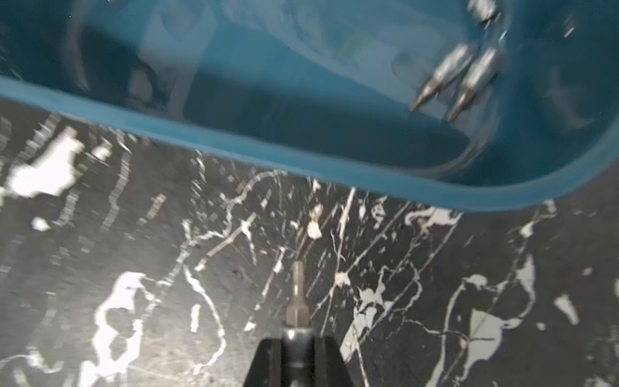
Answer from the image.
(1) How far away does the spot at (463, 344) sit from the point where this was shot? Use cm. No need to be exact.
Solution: About 15 cm
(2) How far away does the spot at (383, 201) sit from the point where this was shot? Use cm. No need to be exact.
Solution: About 16 cm
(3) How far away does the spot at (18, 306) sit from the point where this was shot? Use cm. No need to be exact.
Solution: About 16 cm
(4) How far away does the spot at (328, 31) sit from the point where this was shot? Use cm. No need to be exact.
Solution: About 17 cm
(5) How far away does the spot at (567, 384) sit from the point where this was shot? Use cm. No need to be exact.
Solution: About 15 cm
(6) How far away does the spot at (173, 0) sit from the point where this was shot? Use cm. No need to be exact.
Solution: About 17 cm
